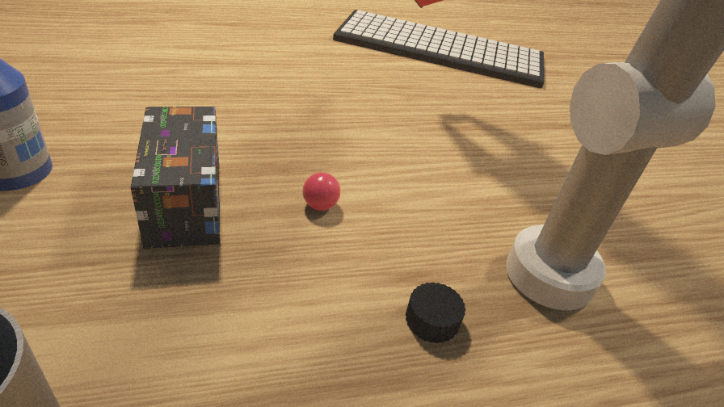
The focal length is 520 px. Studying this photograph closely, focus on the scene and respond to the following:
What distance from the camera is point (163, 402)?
1.205 feet

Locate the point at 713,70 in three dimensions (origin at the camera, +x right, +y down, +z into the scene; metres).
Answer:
(0.681, -0.257, 0.997)

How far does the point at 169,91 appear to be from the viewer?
2.268 feet

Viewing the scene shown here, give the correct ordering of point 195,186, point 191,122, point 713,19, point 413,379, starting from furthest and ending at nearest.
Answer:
point 191,122 → point 195,186 → point 413,379 → point 713,19

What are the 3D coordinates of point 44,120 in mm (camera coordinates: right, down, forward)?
(-374, -98, 607)

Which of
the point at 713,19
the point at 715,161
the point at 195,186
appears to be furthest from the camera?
the point at 715,161

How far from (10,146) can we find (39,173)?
0.146 feet

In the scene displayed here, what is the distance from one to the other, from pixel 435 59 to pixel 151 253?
573 millimetres

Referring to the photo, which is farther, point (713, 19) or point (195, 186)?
point (195, 186)

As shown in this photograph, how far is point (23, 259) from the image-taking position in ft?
1.471

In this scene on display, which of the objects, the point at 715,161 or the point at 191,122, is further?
the point at 715,161

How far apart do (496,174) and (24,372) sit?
0.516 meters

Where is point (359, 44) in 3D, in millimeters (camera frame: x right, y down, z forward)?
(-5, -270, 876)

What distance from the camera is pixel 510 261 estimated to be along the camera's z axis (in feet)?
1.636

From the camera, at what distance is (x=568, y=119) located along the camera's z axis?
0.771m

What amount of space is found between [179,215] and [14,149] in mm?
182

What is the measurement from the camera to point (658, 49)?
13.33 inches

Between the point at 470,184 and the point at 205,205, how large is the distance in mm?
312

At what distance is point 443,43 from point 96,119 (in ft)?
1.845

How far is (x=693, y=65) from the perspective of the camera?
334mm

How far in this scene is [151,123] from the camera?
50.0 cm

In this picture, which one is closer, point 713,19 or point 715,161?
point 713,19

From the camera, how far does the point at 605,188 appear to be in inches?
16.04
